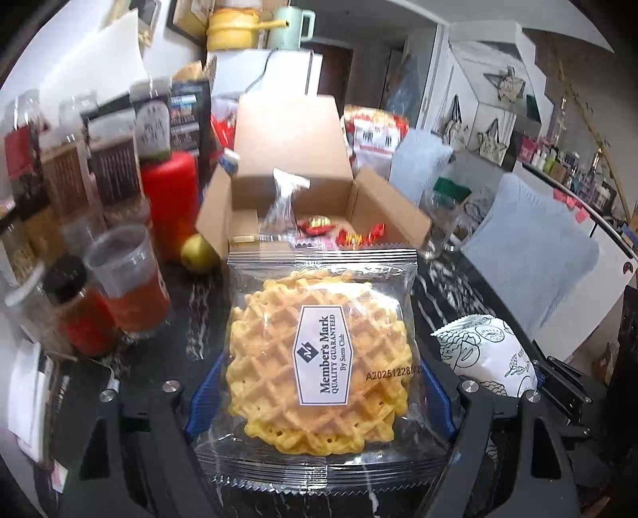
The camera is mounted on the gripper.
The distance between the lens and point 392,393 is 83 mm.
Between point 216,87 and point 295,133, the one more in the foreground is point 295,133.
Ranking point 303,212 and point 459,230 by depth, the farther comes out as point 459,230.
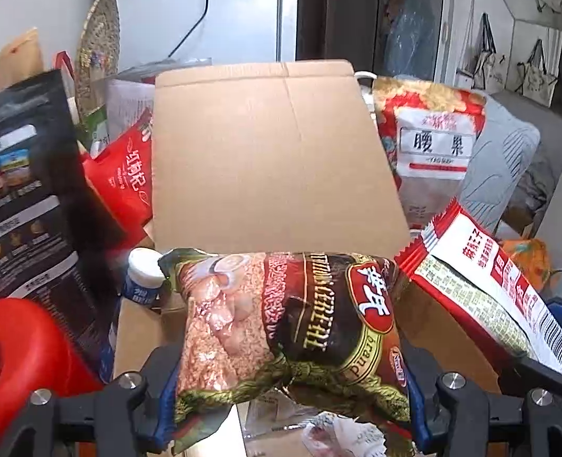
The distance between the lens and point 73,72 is 332 mm.
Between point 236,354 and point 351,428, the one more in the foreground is point 236,354.
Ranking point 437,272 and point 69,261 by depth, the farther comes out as point 69,261.
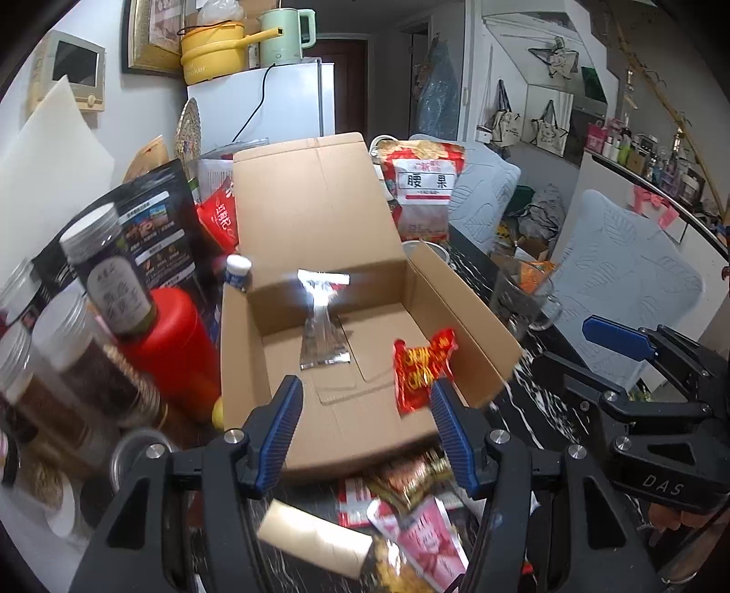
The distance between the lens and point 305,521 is 195 mm.
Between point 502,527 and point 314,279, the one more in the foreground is point 502,527.
